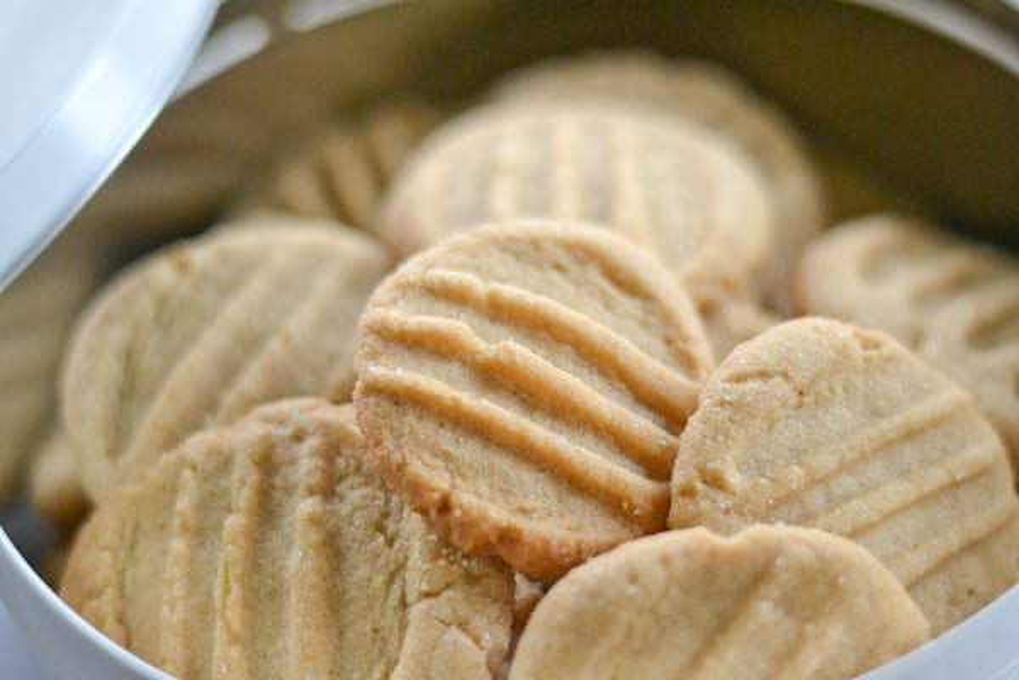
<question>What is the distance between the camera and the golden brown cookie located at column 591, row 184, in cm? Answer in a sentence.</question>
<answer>The z-distance from the camera to the golden brown cookie located at column 591, row 184 is 28.6 centimetres.</answer>
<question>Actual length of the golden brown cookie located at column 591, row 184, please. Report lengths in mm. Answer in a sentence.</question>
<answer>At full length, the golden brown cookie located at column 591, row 184 measures close to 58 millimetres.</answer>
